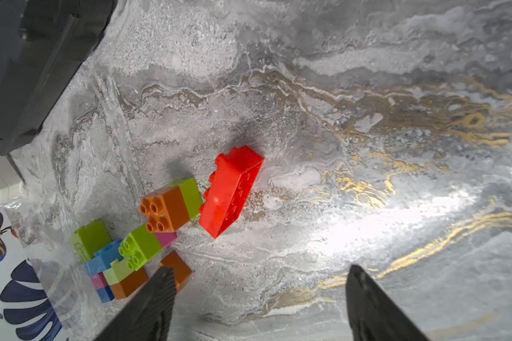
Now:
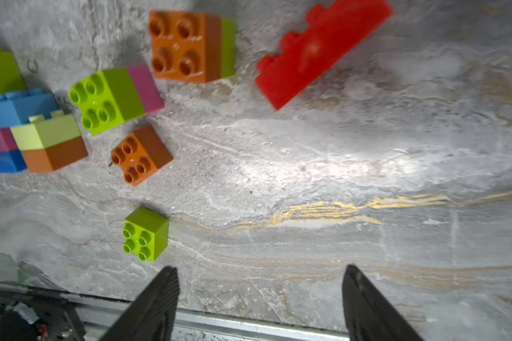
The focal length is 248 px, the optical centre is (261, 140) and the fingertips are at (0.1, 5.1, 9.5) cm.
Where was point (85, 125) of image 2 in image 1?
[129, 267]
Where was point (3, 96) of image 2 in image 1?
[97, 252]
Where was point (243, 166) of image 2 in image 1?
[231, 270]
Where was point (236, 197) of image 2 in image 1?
[236, 295]
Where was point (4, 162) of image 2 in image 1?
[103, 295]
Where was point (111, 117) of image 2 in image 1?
[139, 260]
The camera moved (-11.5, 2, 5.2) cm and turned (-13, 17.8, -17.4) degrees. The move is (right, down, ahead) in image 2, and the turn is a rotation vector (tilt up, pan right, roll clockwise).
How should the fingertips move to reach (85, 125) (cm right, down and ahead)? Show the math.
In image 1: (129, 267)
Lens distortion: small
Corrected for the turn = (129, 267) rotated by (13, -17.8, 17.4) degrees = (-10, 162)
Disparity in x = -10 - 85 = -95 px
Pixels from centre = -10 - 261 = -271 px
Depth = (focal length * move right - pixels from centre * move ahead) / disparity = (248 * (-11.5) - (-271) * 5.2) / (-95) = (-2852 - (-1409.2)) / (-95) = -1442.8 / (-95) = 15.2 cm
Right of the camera = (x - centre x) * depth / focal length = (85 - 261) * 15.2 / 248 = -10.8 cm
Down from the camera = (y - centre y) * depth / focal length = (125 - 140) * 15.2 / 248 = -0.9 cm
Offset = (right, down, depth) - fingertips = (-10.8, -0.9, 15.2) - (0.1, 5.1, 9.5) = (-10.9, -6.0, 5.7) cm
Between the fingers? no
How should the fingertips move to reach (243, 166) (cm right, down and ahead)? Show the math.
In image 1: (231, 270)
Lens distortion: small
Corrected for the turn = (231, 270) rotated by (13, -17.8, 17.4) degrees = (123, 189)
Disparity in x = 123 - 243 = -120 px
Pixels from centre = 123 - 261 = -138 px
Depth = (focal length * move right - pixels from centre * move ahead) / disparity = (248 * (-11.5) - (-138) * 5.2) / (-120) = (-2852 - (-717.6)) / (-120) = -2134.4 / (-120) = 17.8 cm
Right of the camera = (x - centre x) * depth / focal length = (243 - 261) * 17.8 / 248 = -1.3 cm
Down from the camera = (y - centre y) * depth / focal length = (166 - 140) * 17.8 / 248 = 1.9 cm
Offset = (right, down, depth) - fingertips = (-1.3, 1.9, 17.8) - (0.1, 5.1, 9.5) = (-1.4, -3.2, 8.3) cm
Between the fingers? no
